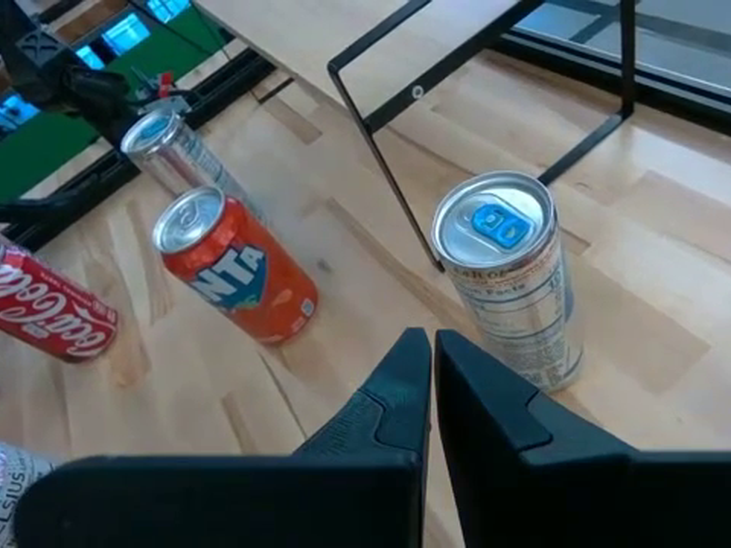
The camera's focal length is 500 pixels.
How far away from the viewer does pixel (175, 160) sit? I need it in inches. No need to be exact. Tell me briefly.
Looking through the camera, pixel (175, 160) is about 16 inches away.
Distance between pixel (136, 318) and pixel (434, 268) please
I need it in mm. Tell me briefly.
The Euclidean distance from pixel (136, 318) to pixel (434, 268) measures 305 millimeters.
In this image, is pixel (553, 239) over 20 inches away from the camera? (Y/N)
N
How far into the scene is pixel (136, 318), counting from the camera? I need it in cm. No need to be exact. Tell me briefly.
The distance between the lens and pixel (136, 318) is 50 centimeters.
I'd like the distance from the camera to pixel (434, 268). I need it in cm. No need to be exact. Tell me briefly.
The camera sees pixel (434, 268) at a depth of 38 centimeters.
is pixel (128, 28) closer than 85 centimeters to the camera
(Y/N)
N
